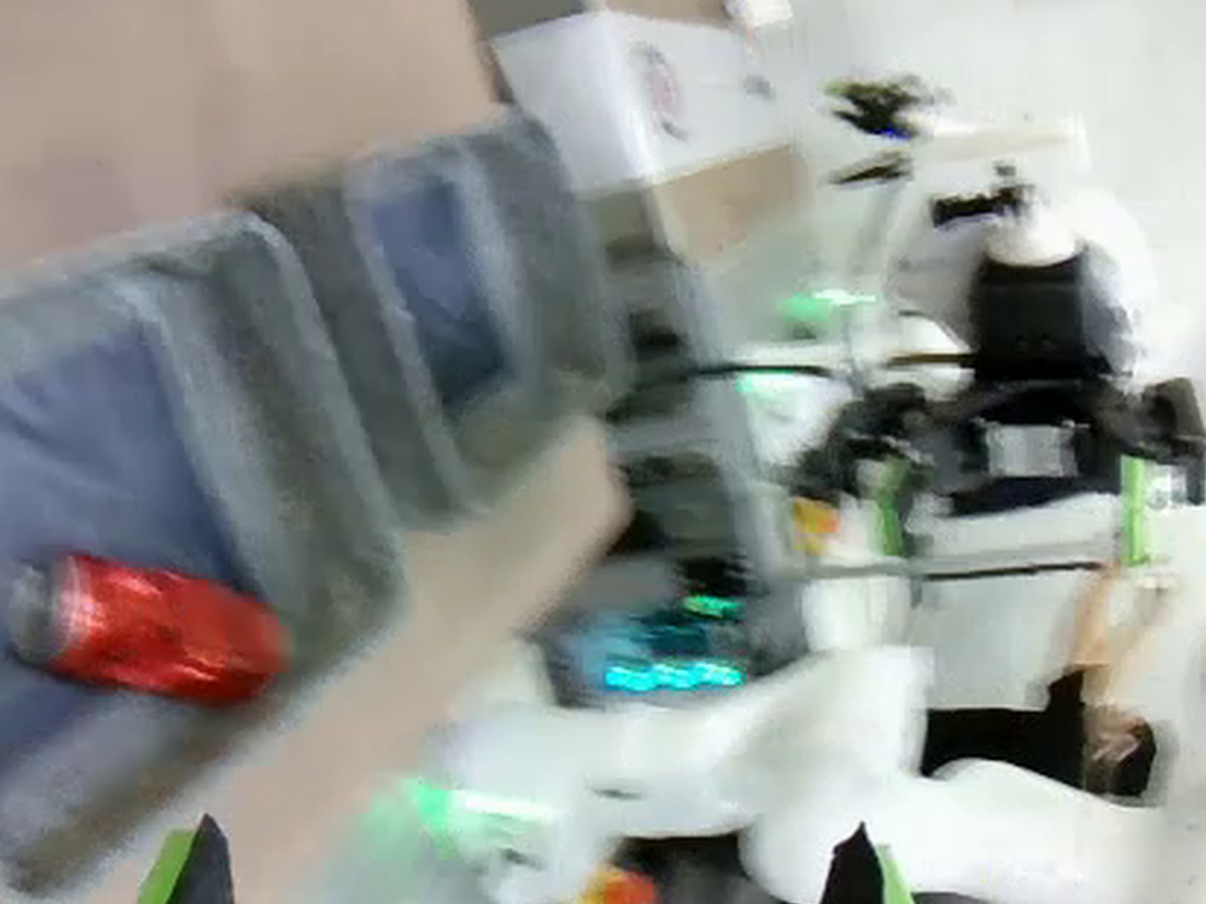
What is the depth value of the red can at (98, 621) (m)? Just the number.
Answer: 0.482
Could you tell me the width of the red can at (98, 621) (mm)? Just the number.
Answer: 59
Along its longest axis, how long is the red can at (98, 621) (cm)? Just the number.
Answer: 14.5
